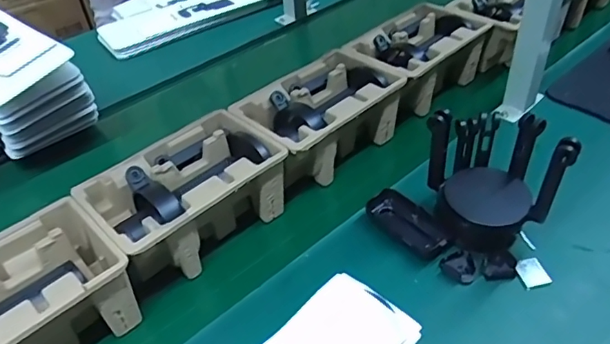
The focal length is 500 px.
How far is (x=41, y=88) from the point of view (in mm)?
790

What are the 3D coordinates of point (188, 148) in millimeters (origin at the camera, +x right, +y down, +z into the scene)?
(-153, -30, 665)

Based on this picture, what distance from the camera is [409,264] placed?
591 millimetres

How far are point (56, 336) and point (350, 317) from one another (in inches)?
12.20

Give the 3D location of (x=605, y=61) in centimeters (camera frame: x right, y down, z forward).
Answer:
(55.6, -20.5, 93.3)

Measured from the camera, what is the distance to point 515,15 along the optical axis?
860 millimetres

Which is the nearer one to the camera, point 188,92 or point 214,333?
point 214,333

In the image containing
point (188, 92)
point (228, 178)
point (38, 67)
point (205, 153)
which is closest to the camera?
point (228, 178)

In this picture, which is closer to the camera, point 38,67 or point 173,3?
point 38,67

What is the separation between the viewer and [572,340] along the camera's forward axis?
1.705 ft

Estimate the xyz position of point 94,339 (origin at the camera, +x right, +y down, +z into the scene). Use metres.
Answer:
(-0.235, 0.187, 0.564)

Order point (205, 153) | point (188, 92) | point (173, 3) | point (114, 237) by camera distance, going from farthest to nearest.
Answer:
point (188, 92)
point (173, 3)
point (205, 153)
point (114, 237)

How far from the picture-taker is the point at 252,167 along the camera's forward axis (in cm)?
59.6

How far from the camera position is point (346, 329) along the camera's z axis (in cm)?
52.7

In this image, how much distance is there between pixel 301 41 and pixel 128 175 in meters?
0.718

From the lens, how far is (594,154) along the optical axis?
77.2cm

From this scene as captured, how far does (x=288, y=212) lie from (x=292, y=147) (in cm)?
10.5

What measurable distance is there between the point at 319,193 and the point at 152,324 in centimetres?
27.8

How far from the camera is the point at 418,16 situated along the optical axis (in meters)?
0.886

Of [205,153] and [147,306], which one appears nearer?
[147,306]

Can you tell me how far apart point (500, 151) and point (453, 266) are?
0.306 meters

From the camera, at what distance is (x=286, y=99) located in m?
0.718

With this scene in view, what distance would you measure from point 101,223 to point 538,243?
1.646 feet
